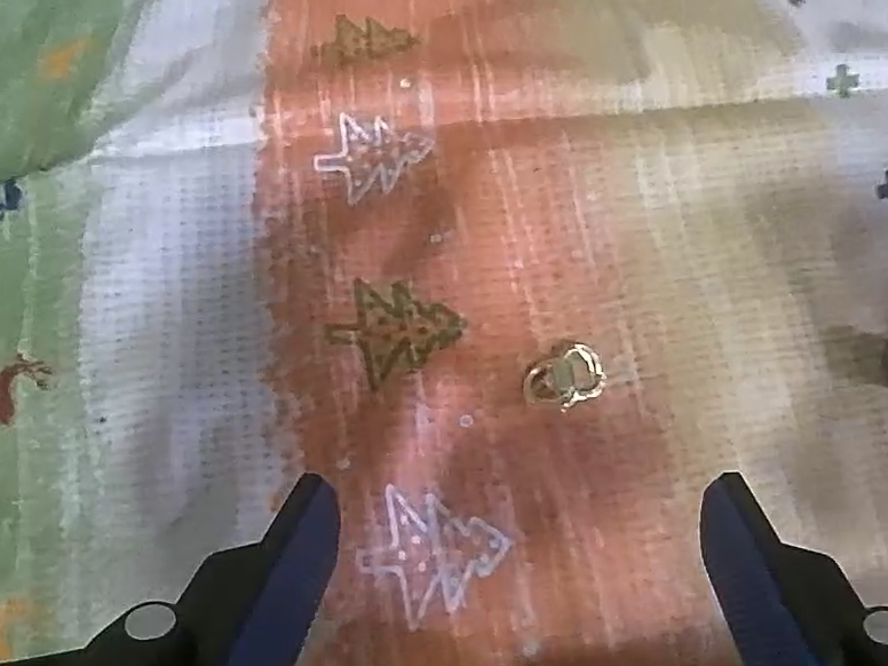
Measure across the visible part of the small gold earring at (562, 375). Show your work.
Physical span: about 2.5 cm
Edges: (524, 391), (600, 361)
Span in the image = sqrt((600 - 524)^2 + (391 - 361)^2) = 82 px
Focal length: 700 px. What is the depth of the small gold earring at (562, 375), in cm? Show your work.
Depth = focal length * physical span / span in the image = 700 * 2.5 / 82 = 21.3 cm
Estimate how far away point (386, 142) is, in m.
0.24
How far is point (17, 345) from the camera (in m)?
0.20
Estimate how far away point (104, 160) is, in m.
0.23
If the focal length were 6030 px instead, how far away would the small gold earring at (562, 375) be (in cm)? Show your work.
Depth = focal length * physical span / span in the image = 6030 * 2.5 / 82 = 183.8 cm
